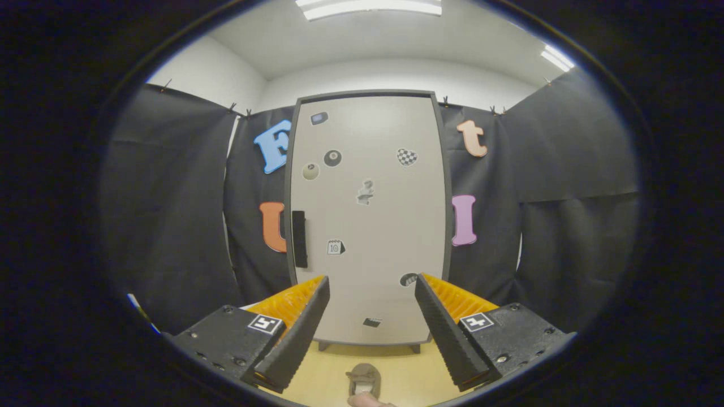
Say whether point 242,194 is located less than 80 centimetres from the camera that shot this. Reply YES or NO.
NO.
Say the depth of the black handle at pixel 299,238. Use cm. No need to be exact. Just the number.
41
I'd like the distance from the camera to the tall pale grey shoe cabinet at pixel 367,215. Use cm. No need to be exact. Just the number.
41
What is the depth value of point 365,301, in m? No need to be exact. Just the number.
0.42
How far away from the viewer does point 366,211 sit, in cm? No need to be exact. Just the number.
41
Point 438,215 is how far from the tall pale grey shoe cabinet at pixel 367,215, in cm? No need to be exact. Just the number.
16
